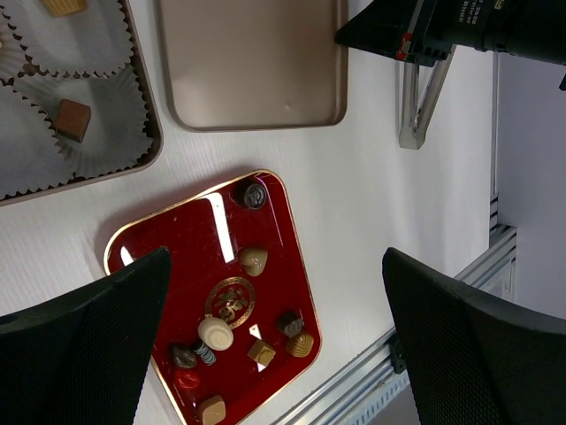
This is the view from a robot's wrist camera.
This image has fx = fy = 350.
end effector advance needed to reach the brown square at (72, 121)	9.6 centimetres
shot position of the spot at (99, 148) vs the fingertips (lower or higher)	higher
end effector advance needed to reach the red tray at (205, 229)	10.7 centimetres
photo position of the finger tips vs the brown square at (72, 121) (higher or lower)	lower
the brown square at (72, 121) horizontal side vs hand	left
